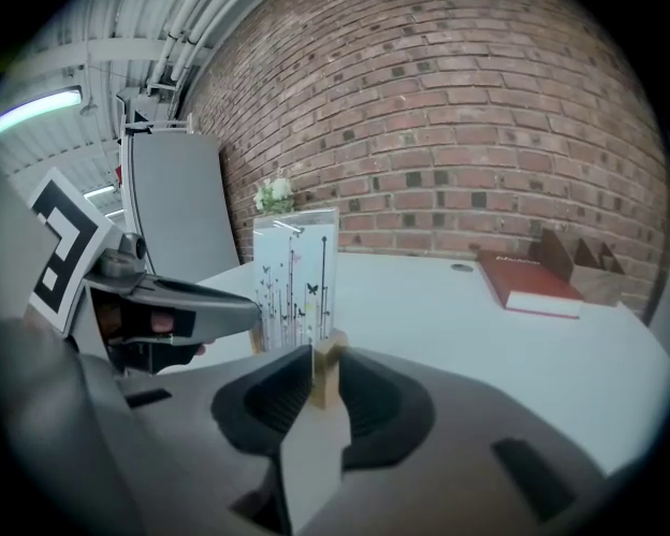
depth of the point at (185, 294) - 0.089 m
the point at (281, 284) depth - 0.118 m
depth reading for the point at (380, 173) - 0.439 m
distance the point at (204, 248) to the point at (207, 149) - 0.573 m
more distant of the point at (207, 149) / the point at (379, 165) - the point at (207, 149)
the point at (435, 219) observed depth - 0.409 m
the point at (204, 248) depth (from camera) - 0.736 m
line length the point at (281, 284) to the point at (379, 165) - 0.480 m
